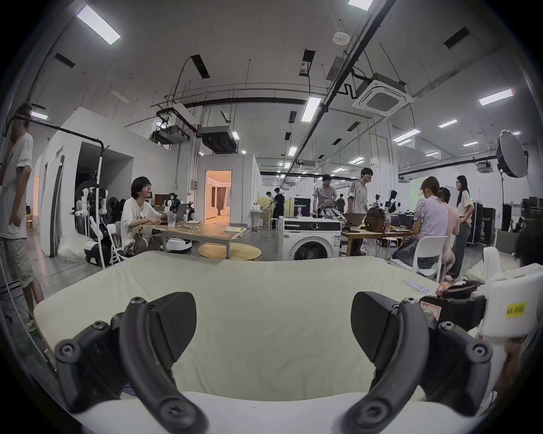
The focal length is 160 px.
Of the spot at column 241, row 204 and the spot at column 233, row 246, the more distant from the viewpoint is the spot at column 241, row 204.
From the lens, the spot at column 169, row 206 is about 8.4 ft away.
Relative to the camera, the spot at column 206, row 164 sits at a depth of 20.0 ft.
Relative to the camera, the spot at column 200, row 203 is deeper than the spot at column 301, row 328 by 18.9 ft.
The spot at column 300, row 277 has a depth from the camera of 2.9 ft.
The distance of the spot at column 301, row 328 from the spot at column 169, row 206 is about 9.6 ft.
